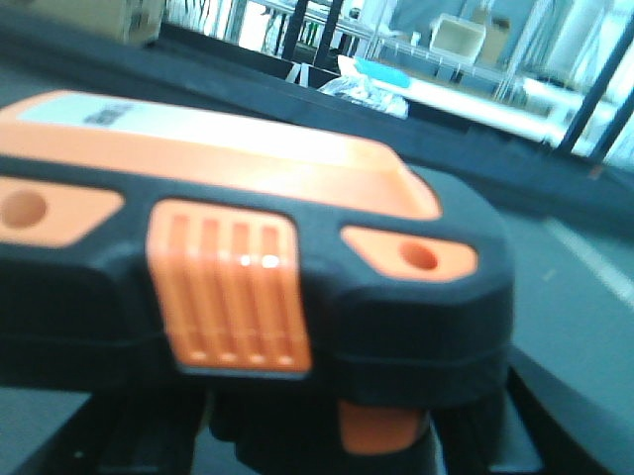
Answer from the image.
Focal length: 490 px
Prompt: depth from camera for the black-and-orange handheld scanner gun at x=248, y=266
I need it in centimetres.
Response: 6.3 cm

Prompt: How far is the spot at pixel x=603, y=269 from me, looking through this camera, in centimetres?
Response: 67.8 cm

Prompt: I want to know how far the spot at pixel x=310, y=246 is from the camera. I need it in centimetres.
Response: 6.6 cm

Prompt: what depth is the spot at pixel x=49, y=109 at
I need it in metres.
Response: 0.087 m

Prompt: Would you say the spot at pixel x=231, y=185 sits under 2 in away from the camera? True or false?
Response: false

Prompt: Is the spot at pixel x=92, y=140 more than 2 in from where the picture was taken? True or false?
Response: true

